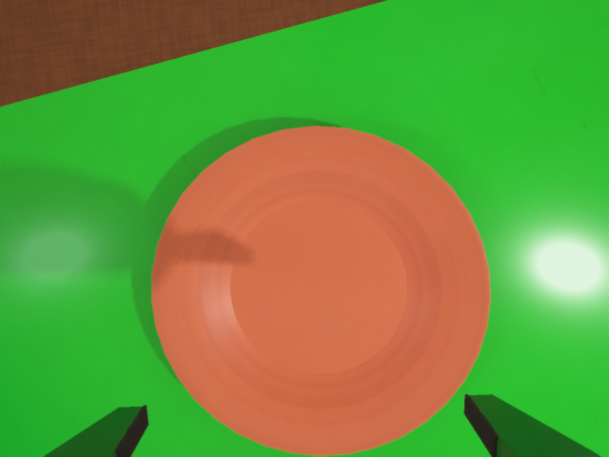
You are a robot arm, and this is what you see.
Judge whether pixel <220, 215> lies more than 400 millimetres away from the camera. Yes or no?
No
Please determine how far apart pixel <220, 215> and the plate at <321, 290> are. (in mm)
Measured in 3D, the distance from pixel <220, 215> to the plate at <321, 290> is 69 millimetres.
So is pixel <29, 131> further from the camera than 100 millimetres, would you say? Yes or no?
Yes
